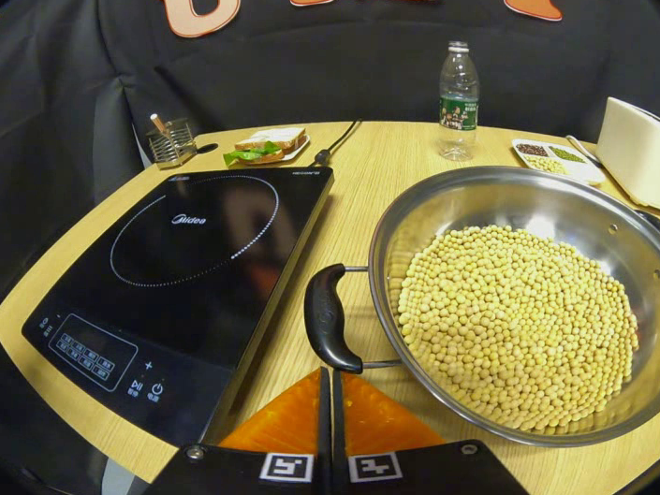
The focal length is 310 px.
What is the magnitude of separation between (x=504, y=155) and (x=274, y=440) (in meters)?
0.57

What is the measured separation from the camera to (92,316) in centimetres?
19.5

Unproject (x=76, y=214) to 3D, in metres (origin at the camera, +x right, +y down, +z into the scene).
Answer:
(-0.897, -0.128, 0.769)

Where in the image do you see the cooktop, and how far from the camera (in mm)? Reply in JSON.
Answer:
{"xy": [185, 274], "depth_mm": 229}

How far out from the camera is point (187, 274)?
229 mm

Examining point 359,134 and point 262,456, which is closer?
point 262,456

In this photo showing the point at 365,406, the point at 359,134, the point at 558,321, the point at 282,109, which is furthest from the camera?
the point at 282,109

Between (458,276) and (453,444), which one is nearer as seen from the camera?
(453,444)

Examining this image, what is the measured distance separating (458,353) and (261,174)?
309 mm

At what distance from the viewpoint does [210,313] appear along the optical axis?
0.645ft

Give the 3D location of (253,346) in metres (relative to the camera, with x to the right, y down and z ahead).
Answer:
(-0.049, 0.073, 0.180)

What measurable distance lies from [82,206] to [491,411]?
3.911 feet

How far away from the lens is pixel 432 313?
8.41 inches

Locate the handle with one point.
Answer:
(326, 318)

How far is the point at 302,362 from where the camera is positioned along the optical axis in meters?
0.21

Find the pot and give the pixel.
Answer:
(653, 274)

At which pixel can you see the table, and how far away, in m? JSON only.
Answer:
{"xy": [372, 171], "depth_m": 0.444}

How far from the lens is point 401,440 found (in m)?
0.08

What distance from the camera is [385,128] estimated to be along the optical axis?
60.4cm

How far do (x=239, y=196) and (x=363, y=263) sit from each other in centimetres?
15.9

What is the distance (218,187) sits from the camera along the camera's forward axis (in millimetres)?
345
